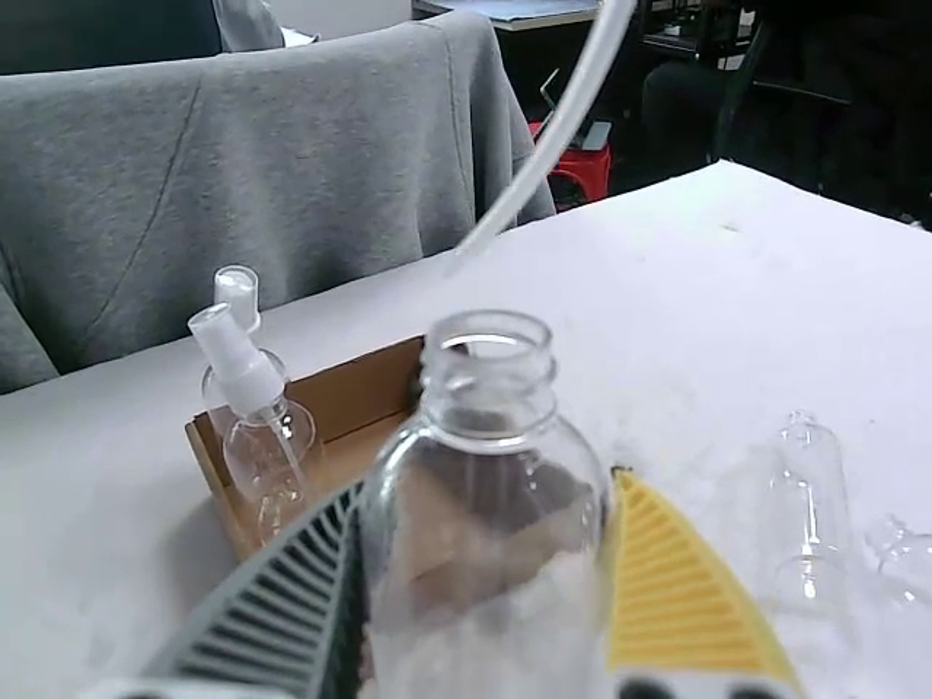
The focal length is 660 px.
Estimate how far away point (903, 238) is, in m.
0.597
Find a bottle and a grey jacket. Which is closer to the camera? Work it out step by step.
Bottle: at (273, 452), depth ≈ 28.5 cm
Grey jacket: at (322, 166), depth ≈ 52.5 cm
Comparison: 28.5 < 52.5
Answer: bottle
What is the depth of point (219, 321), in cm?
25.3
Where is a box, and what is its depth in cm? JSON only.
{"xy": [360, 399], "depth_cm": 40.7}
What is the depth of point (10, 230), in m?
0.435
